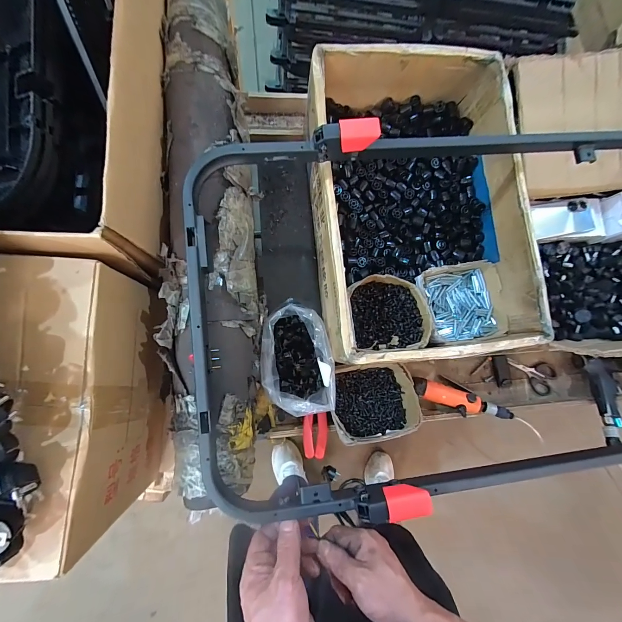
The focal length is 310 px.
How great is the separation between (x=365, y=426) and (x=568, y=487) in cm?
137.7

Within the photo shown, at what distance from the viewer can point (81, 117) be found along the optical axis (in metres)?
0.413

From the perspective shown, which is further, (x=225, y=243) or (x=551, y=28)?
(x=551, y=28)

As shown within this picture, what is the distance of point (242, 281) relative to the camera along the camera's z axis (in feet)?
1.521

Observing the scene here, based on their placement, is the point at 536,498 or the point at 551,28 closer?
the point at 551,28

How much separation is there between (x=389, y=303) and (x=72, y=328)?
489 millimetres

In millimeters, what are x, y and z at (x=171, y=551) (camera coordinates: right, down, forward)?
(-569, 979, 1268)

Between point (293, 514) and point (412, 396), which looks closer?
point (293, 514)

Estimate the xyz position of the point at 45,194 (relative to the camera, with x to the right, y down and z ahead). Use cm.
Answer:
(-31.2, -13.7, 36.6)

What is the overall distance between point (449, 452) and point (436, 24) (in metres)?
1.639

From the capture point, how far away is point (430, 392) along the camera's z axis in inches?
25.39

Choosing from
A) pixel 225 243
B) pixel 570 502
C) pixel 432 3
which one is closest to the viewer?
pixel 225 243

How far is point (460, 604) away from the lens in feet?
5.231

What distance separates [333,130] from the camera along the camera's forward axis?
41.0 centimetres

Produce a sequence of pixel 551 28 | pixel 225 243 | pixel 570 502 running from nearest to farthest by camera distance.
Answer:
pixel 225 243 → pixel 551 28 → pixel 570 502

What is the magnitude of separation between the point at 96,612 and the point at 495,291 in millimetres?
1781

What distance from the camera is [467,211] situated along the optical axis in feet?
2.079

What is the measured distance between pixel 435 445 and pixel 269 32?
6.856 feet

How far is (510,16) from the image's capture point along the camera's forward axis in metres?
1.289

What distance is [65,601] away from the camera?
1168 millimetres

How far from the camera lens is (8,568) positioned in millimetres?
317

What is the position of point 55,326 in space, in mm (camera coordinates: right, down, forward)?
(-292, 17, 355)

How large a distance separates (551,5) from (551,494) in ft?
6.466
